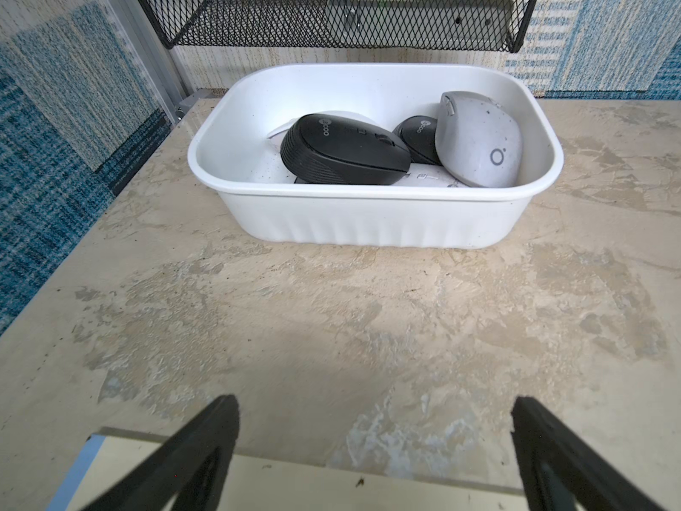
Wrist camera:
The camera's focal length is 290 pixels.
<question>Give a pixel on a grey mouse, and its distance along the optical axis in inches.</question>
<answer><479, 142>, 7.8 inches</answer>
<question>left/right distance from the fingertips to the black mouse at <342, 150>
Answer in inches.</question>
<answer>left by 1.0</answer>
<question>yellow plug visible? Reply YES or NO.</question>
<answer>NO</answer>
